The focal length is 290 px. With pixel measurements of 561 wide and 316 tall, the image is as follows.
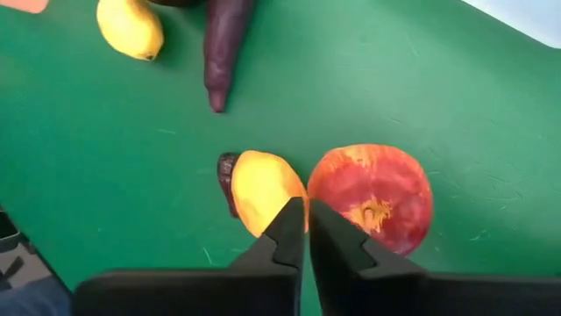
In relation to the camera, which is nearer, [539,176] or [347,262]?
[347,262]

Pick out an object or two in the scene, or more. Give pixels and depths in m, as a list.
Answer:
- orange-yellow fruit [261,186]: 0.202 m
- red apple [375,193]: 0.150 m

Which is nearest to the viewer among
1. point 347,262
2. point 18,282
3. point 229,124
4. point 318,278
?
point 347,262

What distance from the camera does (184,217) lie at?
28.3 cm

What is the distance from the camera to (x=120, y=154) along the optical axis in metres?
0.302

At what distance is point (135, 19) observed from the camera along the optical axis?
24.2 centimetres

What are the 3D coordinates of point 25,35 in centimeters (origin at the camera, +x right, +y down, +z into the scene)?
(-30.2, -14.6, 33.3)

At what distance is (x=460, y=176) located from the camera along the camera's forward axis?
20.7cm

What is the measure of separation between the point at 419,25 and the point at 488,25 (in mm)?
44

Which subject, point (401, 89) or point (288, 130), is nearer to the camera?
point (401, 89)

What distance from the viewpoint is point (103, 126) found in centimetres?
30.7

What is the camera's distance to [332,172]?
161mm

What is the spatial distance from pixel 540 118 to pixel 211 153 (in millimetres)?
254

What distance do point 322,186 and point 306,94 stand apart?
10.2 centimetres

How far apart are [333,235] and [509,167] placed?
191mm

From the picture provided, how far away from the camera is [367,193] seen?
0.495 ft

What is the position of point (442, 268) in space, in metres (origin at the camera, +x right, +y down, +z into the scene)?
(0.122, 0.082, 0.214)

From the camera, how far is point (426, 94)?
0.691 feet
